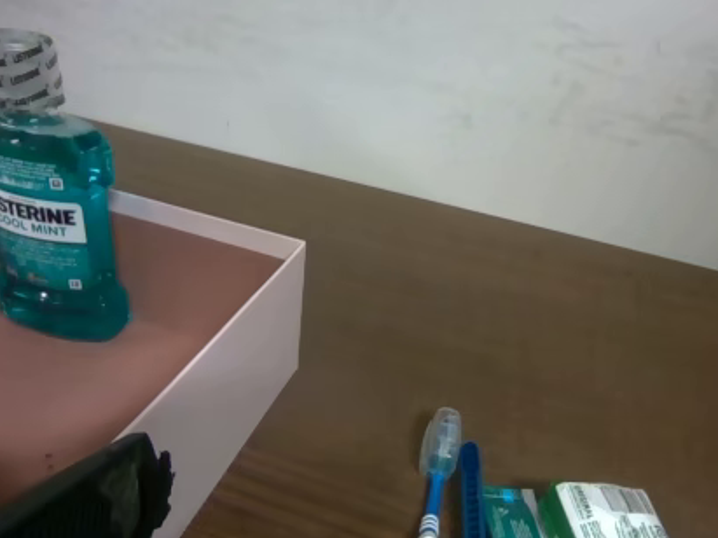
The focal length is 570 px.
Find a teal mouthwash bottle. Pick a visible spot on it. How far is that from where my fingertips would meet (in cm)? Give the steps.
Where the fingertips would meet: at (430, 464), depth ~ 9.5 cm
Teal mouthwash bottle: at (35, 151), depth ~ 28.4 cm
Forward = object depth - fingertip depth = 28.4 - 9.5 = 18.9 cm
Right of the fingertips ~ -20.0 cm
Down from the fingertips ~ -8.8 cm
Distance = sqrt(forward**2 + right**2 + down**2) = sqrt(18.9**2 + (-20.0)**2 + (-8.8)**2) = 28.9 cm
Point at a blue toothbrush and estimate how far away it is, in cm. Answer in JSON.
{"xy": [442, 432], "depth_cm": 31.1}
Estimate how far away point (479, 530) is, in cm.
27.3
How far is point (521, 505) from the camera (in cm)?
29.0
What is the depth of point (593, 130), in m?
0.571
